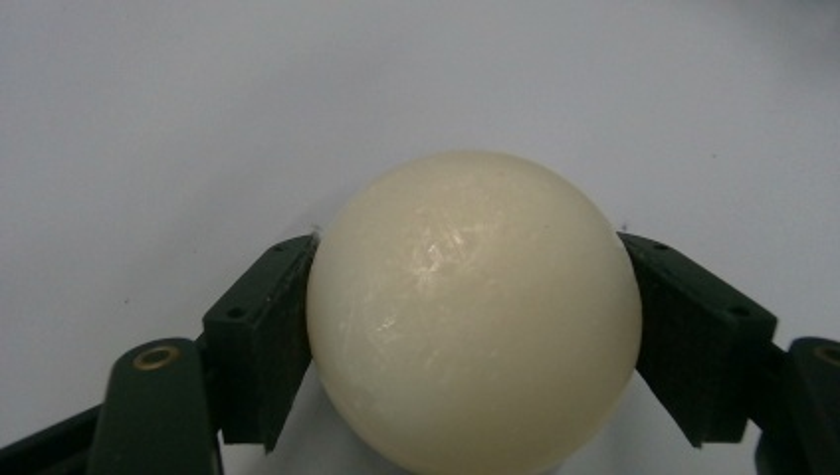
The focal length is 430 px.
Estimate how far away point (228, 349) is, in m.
0.066
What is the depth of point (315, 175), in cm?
12.7
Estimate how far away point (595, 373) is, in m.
0.071
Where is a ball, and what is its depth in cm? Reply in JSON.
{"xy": [474, 305], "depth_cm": 7.0}
